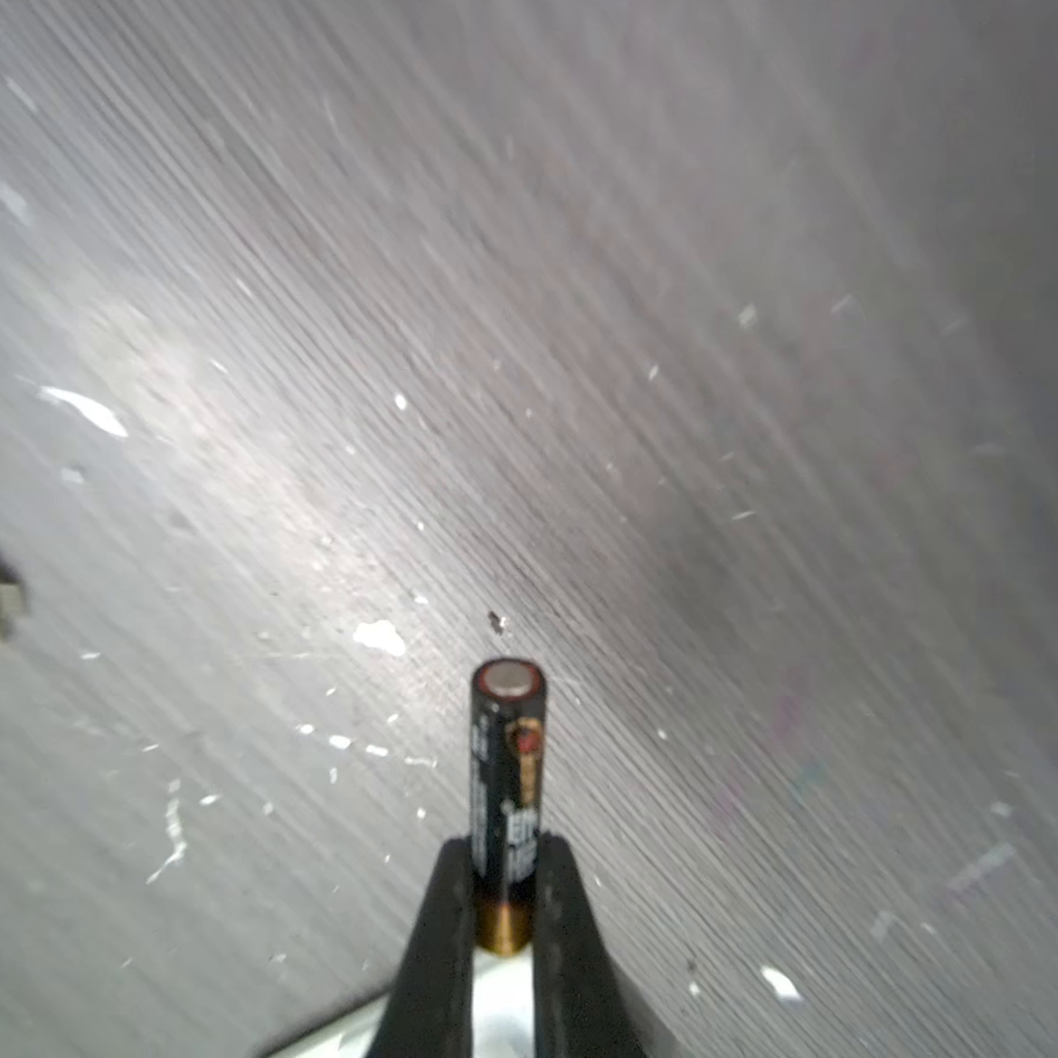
The length of the battery is about four centimetres.
